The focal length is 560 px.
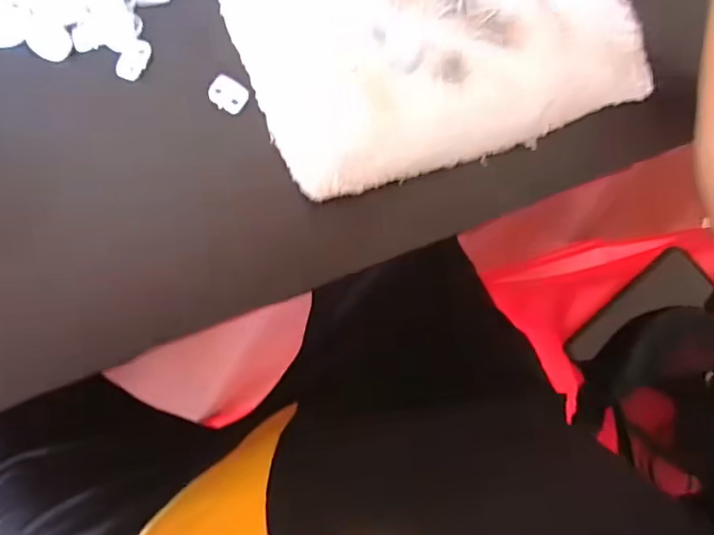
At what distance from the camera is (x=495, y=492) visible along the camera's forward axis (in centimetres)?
44.6

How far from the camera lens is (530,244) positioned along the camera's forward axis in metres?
1.168

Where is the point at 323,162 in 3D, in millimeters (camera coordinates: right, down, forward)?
(-16, -50, 268)

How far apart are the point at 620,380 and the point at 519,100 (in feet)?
1.142

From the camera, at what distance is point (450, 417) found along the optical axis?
0.470 m

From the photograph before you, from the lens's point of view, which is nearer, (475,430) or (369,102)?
(369,102)

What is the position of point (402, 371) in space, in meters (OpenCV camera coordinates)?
(0.039, 0.090, 0.483)

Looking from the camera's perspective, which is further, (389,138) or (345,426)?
(345,426)

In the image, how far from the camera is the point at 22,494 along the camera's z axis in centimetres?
42.7

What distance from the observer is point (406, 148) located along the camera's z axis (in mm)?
276

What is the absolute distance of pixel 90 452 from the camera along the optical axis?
1.454ft

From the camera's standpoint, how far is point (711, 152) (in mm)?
284

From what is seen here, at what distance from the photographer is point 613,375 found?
1.734ft

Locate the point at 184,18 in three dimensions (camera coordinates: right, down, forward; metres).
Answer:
(-0.089, -0.128, 0.289)

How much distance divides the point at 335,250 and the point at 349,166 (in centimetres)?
4.8

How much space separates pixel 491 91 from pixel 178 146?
16.3 cm

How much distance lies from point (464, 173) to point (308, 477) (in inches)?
11.69

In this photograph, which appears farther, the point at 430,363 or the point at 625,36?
the point at 430,363

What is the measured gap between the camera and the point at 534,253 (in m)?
1.165

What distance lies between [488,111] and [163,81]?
0.165 m

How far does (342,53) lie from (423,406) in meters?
0.306
